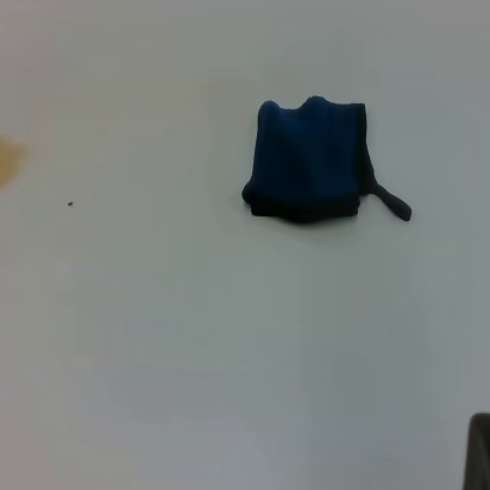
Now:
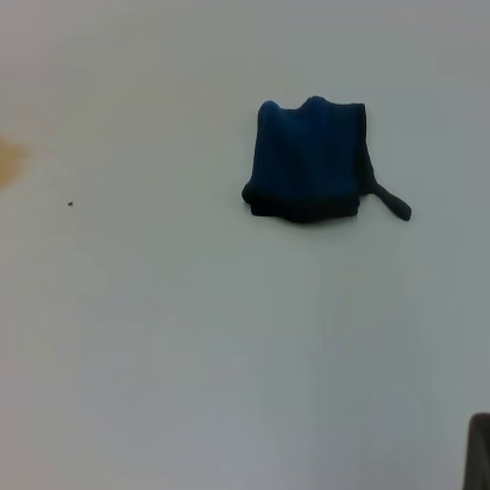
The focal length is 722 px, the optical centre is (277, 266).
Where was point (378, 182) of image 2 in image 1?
[379, 182]
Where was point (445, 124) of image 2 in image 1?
[445, 124]
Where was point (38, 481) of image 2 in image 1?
[38, 481]
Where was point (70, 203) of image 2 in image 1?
[70, 204]
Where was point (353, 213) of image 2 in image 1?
[354, 213]
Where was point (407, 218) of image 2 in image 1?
[407, 218]
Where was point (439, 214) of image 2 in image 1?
[439, 214]
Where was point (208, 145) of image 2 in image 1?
[208, 145]
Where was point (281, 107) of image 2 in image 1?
[281, 107]
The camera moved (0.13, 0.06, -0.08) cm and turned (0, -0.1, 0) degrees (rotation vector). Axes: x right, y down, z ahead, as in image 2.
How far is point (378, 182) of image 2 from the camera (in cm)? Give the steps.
In image 1: (379, 182)
Lens distortion: small
Corrected for the turn = (379, 182) rotated by (0, 0.1, 0) degrees = (380, 182)
Parallax in x = 380 - 378 = 2 px, too small to triangulate
Estimated depth ≈ 59.9 cm
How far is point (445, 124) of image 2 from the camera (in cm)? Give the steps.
In image 1: (445, 124)
Lens distortion: small
Corrected for the turn = (445, 124) rotated by (0, 0.1, 0) degrees = (446, 124)
Parallax in x = 446 - 445 = 1 px, too small to triangulate
Estimated depth ≈ 63.3 cm
